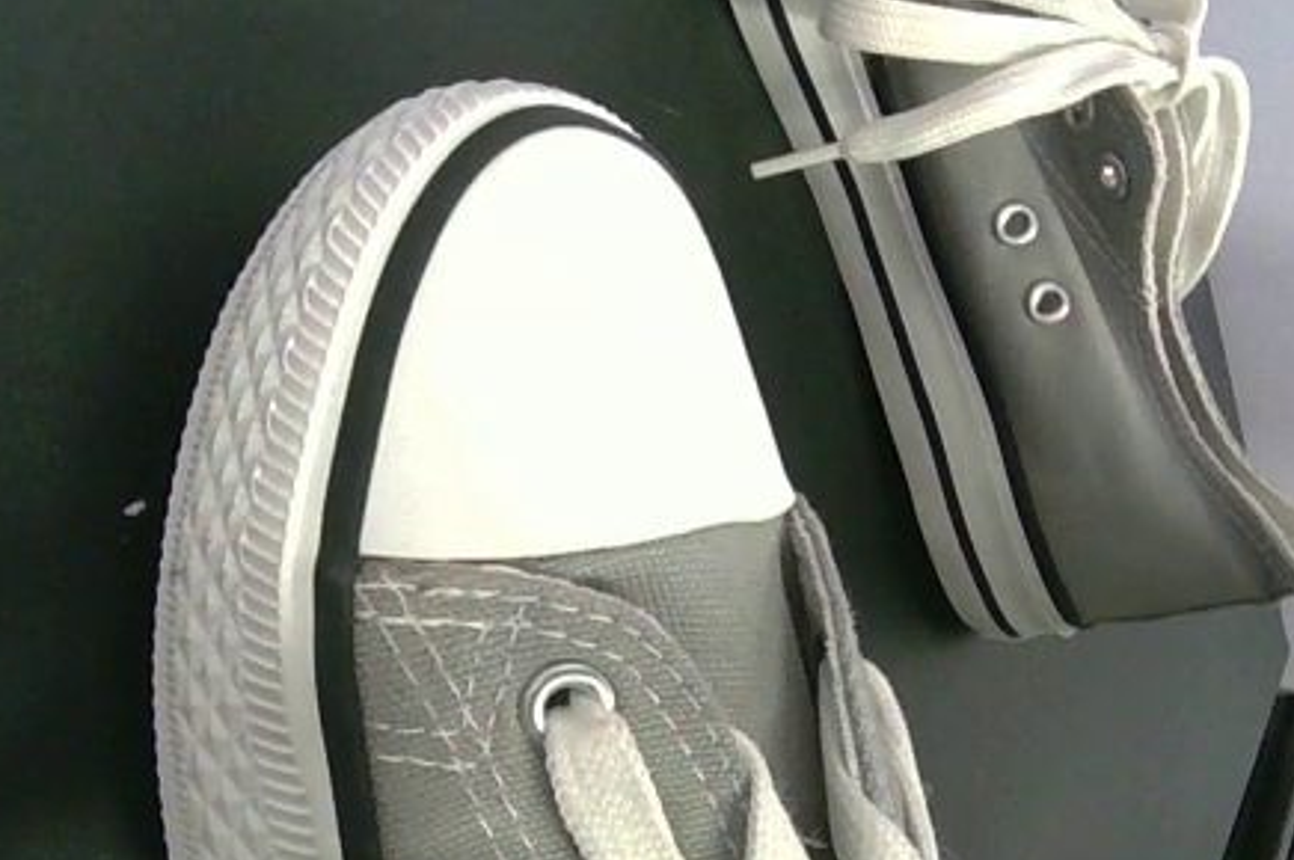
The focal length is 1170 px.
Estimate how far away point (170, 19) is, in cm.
13.9
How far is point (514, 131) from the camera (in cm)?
12.9
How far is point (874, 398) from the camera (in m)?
0.27
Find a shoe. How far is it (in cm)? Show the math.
Location: (1016, 131)
Edge pixels: (838, 260), (1241, 159)
Apparent size = √((1241 − 838)² + (260 − 159)²) = 415 px
True size ≈ 8.6 cm
Distance from the camera = focal length × true size ÷ apparent size = 1170 × 8.6 ÷ 415 = 24.2 cm
